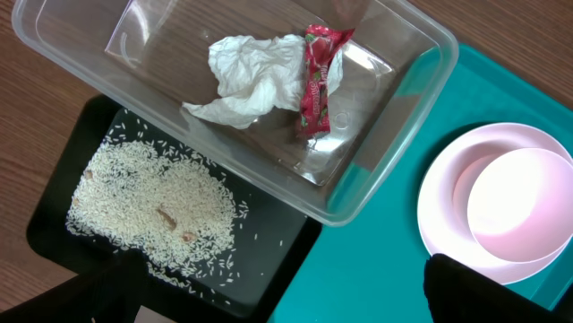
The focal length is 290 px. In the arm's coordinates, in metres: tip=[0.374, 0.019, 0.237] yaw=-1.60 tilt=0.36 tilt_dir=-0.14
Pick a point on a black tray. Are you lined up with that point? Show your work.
Black tray: at (275, 221)
Where the gripper would land: (279, 182)
Error right in the image ≈ -0.003 m
Error up in the image ≈ -0.059 m
Image right, in the arm's axes = (cos(yaw), sin(yaw)) = (cos(-1.60), sin(-1.60)) = (-0.029, -1.000)
Image up, in the arm's axes = (-sin(yaw), cos(yaw)) = (1.000, -0.029)
Move = error right · image right + error up · image up = -0.003 · (-0.029, -1.000) + (-0.059) · (1.000, -0.029) = (-0.059, 0.005) m
Goal = tip + move = (0.374, 0.019) + (-0.059, 0.005) = (0.315, 0.024) m
Distance to move = √((-0.059)² + 0.005²) = 0.059 m
Lined up (within 0.02 m)? 0.059 ≥ 0.02, so no
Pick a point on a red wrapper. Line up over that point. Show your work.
Red wrapper: at (327, 39)
Where the gripper would land: (279, 182)
Error right in the image ≈ 0.049 m
Error up in the image ≈ 0.139 m
Image right, in the arm's axes = (cos(yaw), sin(yaw)) = (cos(-1.60), sin(-1.60)) = (-0.029, -1.000)
Image up, in the arm's axes = (-sin(yaw), cos(yaw)) = (1.000, -0.029)
Move = error right · image right + error up · image up = 0.049 · (-0.029, -1.000) + 0.139 · (1.000, -0.029) = (0.138, -0.053) m
Goal = tip + move = (0.374, 0.019) + (0.138, -0.053) = (0.512, -0.034) m
Distance to move = √(0.138² + (-0.053)²) = 0.148 m
Lined up before the move (within 0.02 m)? 0.148 ≥ 0.02, so no
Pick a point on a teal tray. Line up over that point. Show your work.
Teal tray: at (356, 283)
Where the gripper would land: (279, 182)
Error right in the image ≈ 0.096 m
Error up in the image ≈ -0.137 m
Image right, in the arm's axes = (cos(yaw), sin(yaw)) = (cos(-1.60), sin(-1.60)) = (-0.029, -1.000)
Image up, in the arm's axes = (-sin(yaw), cos(yaw)) = (1.000, -0.029)
Move = error right · image right + error up · image up = 0.096 · (-0.029, -1.000) + (-0.137) · (1.000, -0.029) = (-0.140, -0.092) m
Goal = tip + move = (0.374, 0.019) + (-0.140, -0.092) = (0.234, -0.073) m
Distance to move = √((-0.140)² + (-0.092)²) = 0.168 m
Lined up before the move (within 0.02 m)? 0.168 ≥ 0.02, so no
